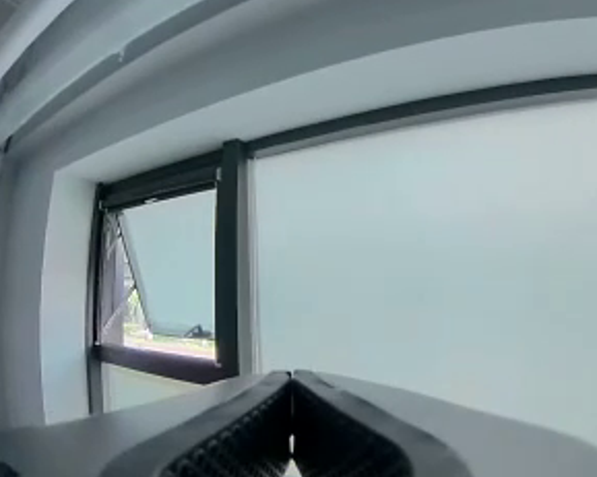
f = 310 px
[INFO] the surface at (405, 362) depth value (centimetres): 90.0
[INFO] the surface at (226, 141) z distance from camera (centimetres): 112.3
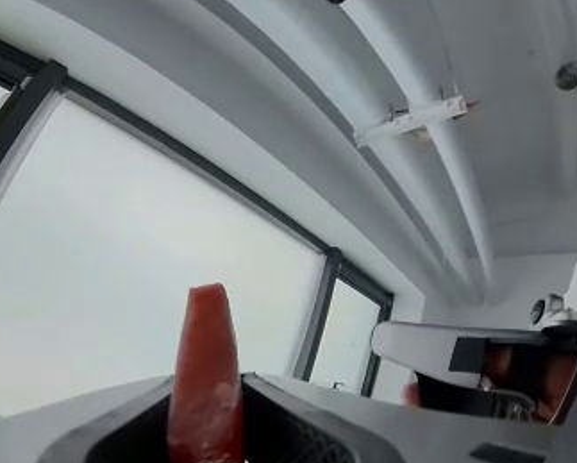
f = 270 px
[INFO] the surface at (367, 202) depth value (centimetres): 138.7
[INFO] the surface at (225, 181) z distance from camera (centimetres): 111.5
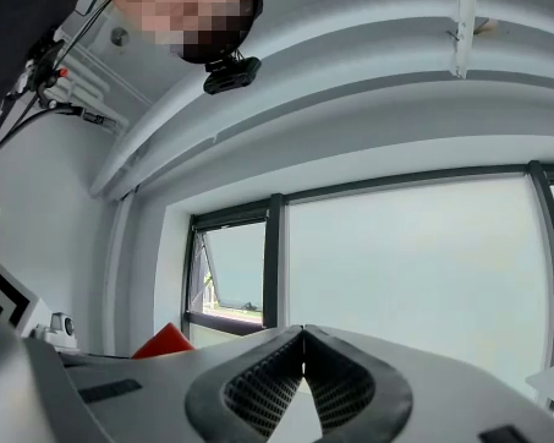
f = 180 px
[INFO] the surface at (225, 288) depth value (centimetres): 155.3
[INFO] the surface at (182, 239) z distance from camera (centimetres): 156.2
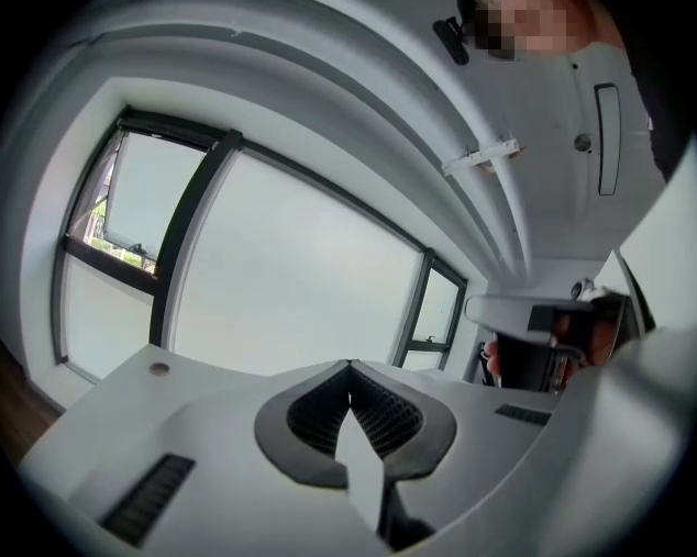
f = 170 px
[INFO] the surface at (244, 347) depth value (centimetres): 80.0
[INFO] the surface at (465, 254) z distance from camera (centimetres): 119.4
